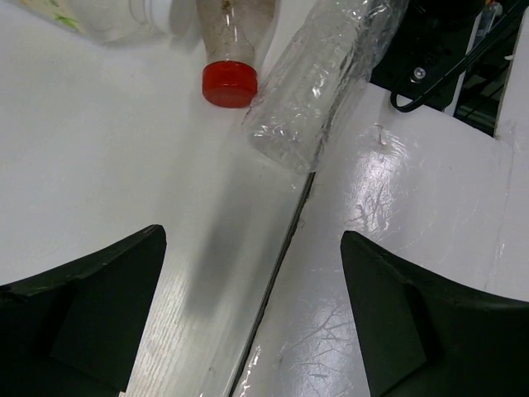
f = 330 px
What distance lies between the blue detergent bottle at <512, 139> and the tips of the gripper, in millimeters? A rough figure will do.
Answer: I don't see the blue detergent bottle anywhere in the frame.
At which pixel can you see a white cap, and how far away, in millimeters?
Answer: <170, 15>, 216 millimetres
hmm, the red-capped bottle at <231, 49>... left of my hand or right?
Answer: left
